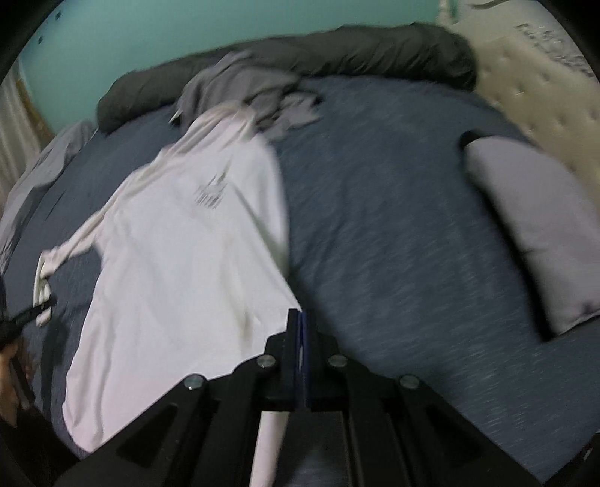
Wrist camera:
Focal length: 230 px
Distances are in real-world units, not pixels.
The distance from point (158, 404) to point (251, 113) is 526 mm.
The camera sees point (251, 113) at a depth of 427 mm.
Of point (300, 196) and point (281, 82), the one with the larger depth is point (281, 82).
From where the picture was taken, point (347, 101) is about 516 mm away.
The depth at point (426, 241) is 265 mm.
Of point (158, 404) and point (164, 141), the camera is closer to point (158, 404).
